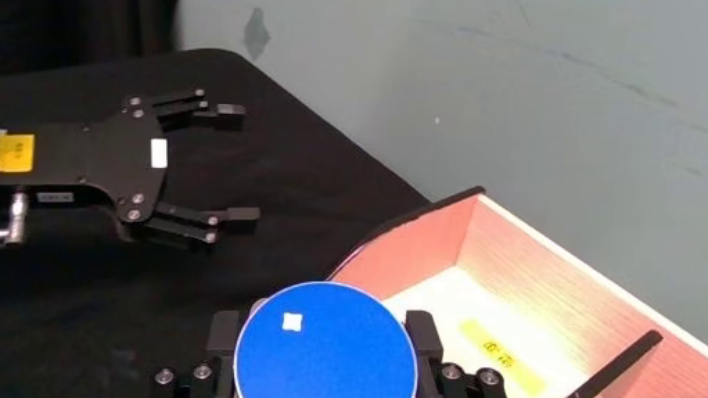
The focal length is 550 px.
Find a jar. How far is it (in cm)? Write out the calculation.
Location: (326, 361)
Opposite edges: (234, 364), (416, 361)
Size in the image = √((416 − 234)² + (364 − 361)²) = 182 px
Real size ≈ 4.6 cm
Distance from the camera = focal length × real size / size in the image = 550 × 4.6 / 182 = 13.9 cm
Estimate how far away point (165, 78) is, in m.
0.718
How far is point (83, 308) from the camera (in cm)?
38.7
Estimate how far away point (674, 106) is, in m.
0.337
